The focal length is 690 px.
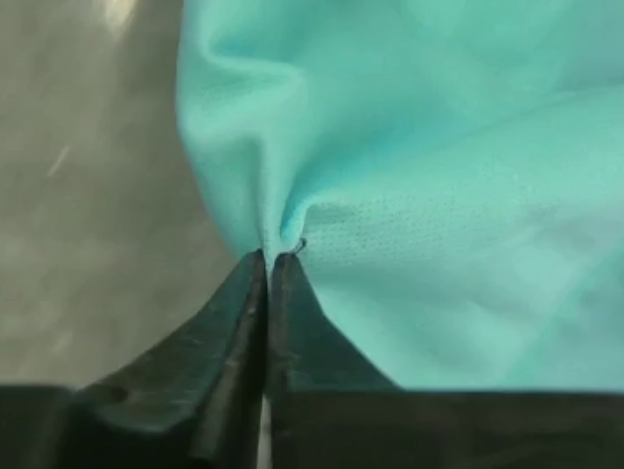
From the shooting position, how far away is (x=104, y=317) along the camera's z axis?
1.118 ft

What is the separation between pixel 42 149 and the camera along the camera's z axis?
1.090 feet

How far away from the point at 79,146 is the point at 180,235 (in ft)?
0.222

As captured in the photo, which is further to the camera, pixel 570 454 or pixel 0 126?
pixel 0 126

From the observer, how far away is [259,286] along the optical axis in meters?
0.124

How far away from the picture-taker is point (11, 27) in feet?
1.076

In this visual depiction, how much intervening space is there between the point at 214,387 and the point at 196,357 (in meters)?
0.010

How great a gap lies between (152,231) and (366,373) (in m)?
0.279

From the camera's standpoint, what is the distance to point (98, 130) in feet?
1.119

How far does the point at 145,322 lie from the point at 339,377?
0.278 metres

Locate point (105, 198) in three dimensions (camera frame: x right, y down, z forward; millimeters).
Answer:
(-103, -18, 342)

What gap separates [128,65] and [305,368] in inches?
11.60

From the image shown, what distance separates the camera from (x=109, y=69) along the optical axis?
34.3cm

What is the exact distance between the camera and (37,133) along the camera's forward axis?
33.2 centimetres

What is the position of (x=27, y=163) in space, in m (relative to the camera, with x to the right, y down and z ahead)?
(-0.139, -0.035, 0.330)

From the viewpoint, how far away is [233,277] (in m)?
0.128

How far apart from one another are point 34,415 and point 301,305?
8.0 centimetres

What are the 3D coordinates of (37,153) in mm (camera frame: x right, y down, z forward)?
(-135, -40, 331)

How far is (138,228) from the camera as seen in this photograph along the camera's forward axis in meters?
0.347

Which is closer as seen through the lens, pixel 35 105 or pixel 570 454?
pixel 570 454

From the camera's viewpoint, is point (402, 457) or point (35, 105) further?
point (35, 105)
